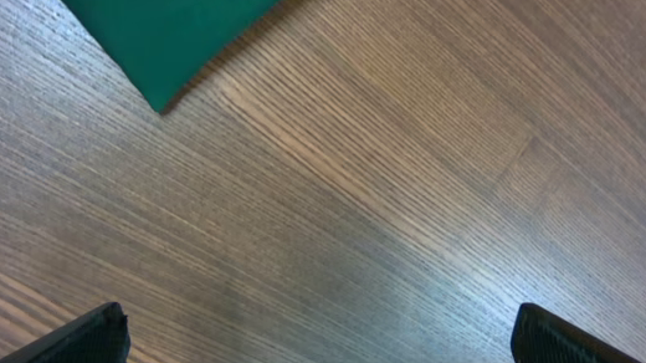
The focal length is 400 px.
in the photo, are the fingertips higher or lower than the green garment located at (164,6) lower
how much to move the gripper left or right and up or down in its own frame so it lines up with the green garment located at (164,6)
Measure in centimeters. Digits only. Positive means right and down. -6.2, -6.4
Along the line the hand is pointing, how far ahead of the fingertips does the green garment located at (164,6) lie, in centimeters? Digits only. 10.0
